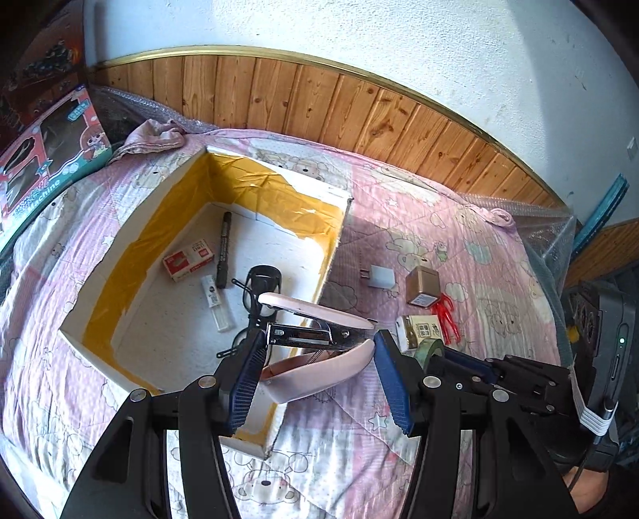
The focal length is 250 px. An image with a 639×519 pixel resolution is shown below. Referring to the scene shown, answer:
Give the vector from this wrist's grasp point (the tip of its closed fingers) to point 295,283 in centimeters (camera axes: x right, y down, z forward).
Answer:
(-3.4, -1.6, 22.3)

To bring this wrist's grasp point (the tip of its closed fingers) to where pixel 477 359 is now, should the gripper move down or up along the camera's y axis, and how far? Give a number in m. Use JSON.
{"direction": "down", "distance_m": 0.036}

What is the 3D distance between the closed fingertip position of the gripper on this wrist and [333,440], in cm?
21.4

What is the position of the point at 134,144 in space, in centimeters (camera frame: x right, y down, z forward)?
(-38.4, -26.3, 35.2)

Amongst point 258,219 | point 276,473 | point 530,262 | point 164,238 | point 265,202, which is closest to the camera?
point 276,473

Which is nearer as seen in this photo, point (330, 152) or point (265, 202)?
point (265, 202)

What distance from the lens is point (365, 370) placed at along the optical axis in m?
0.312

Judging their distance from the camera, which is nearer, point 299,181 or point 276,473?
point 276,473

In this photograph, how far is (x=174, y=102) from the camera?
16.77 inches

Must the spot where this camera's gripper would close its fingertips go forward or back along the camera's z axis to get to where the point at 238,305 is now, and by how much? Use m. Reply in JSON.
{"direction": "forward", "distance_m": 0.183}

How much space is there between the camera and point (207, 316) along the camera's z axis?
11.55 inches

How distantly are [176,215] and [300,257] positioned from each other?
200 millimetres

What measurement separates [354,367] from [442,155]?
24.75 inches

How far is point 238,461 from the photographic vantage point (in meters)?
0.210

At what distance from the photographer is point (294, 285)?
0.351 metres

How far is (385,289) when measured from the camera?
1.291 feet

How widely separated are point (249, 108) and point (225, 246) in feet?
1.212

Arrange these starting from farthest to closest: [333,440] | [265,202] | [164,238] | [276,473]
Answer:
[265,202]
[164,238]
[333,440]
[276,473]

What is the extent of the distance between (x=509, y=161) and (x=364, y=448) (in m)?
0.760

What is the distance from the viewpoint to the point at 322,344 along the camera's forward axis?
114 mm

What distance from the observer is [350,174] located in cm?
53.6

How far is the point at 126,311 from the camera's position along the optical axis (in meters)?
0.241

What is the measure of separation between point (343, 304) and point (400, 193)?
1.141ft

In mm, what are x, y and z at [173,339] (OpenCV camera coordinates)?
(-184, 87, 264)

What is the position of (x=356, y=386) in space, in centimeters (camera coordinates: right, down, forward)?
(4.9, 15.3, 29.7)

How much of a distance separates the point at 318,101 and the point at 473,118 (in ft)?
1.247

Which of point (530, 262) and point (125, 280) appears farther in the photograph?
point (530, 262)
